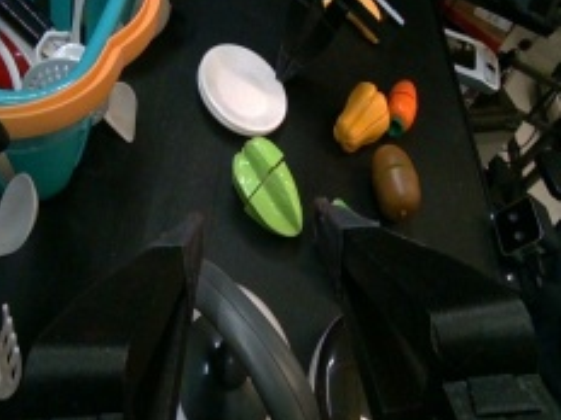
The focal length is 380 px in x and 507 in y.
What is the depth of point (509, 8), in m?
0.749
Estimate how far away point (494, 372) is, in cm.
7.1
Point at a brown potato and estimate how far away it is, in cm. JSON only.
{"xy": [395, 175], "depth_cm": 37.8}
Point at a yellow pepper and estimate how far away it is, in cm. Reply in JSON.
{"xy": [363, 117], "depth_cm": 40.4}
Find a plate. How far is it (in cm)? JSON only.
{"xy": [238, 85], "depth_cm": 42.5}
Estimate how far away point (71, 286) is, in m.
0.284
